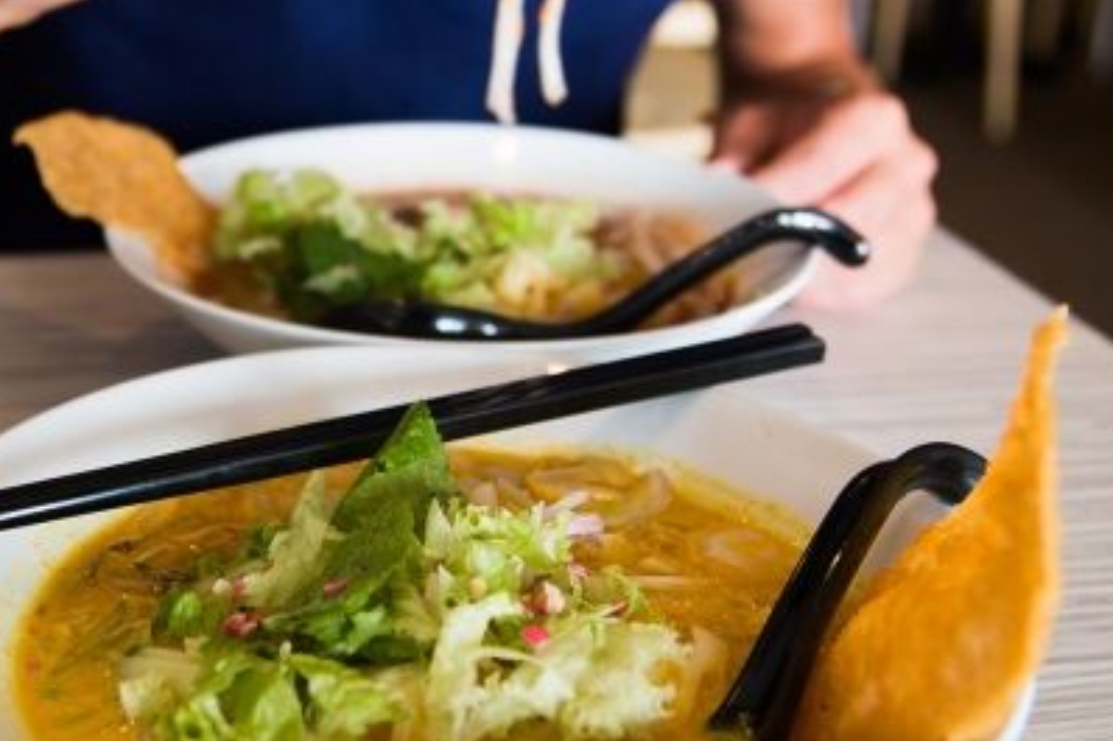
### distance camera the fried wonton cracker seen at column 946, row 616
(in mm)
From where the picture was taken, the fried wonton cracker seen at column 946, row 616 is about 472 millimetres away.

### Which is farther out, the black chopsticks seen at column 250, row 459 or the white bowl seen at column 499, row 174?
Checking the black chopsticks seen at column 250, row 459 against the white bowl seen at column 499, row 174, the farther from the camera turns out to be the white bowl.

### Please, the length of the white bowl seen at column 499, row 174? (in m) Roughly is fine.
The length of the white bowl seen at column 499, row 174 is about 0.23 metres.

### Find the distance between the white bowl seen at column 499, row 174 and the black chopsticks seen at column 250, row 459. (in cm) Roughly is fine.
Going straight from the white bowl seen at column 499, row 174 to the black chopsticks seen at column 250, row 459 covers 31 centimetres.

